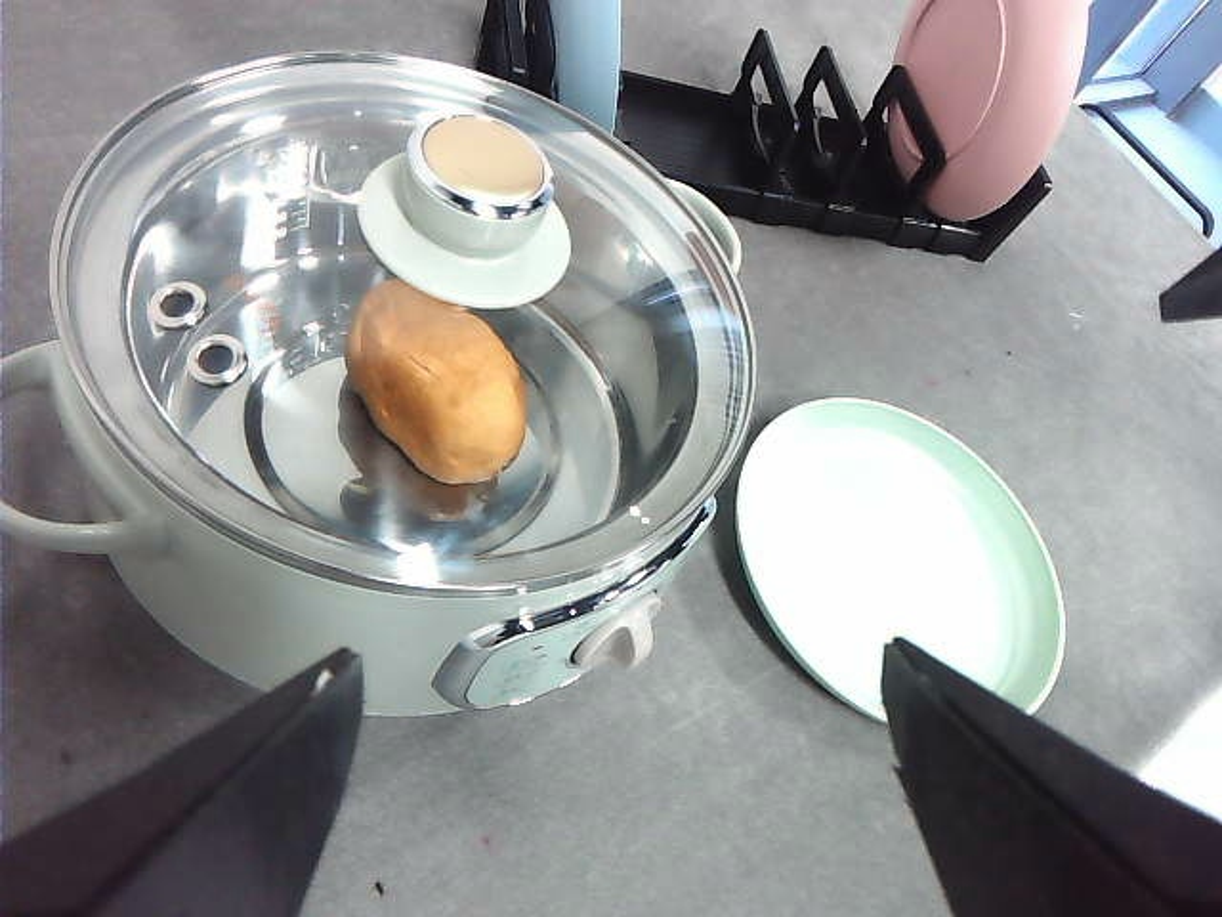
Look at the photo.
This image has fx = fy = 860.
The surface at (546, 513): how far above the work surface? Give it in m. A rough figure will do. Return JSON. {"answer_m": 0.04}
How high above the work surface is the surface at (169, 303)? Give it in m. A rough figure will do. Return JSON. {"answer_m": 0.10}
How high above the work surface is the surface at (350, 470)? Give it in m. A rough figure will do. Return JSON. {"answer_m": 0.04}
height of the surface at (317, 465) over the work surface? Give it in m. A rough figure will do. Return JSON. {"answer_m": 0.04}
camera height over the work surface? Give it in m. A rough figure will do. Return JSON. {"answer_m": 0.38}
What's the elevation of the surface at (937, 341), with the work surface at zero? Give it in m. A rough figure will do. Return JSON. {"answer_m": 0.00}
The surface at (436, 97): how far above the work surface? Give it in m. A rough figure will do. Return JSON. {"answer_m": 0.14}
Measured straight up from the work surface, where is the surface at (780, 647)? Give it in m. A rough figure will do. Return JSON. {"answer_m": 0.00}
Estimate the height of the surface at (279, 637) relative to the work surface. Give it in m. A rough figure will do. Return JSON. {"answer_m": 0.09}
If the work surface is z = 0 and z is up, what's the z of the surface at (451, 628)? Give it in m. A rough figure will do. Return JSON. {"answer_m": 0.12}
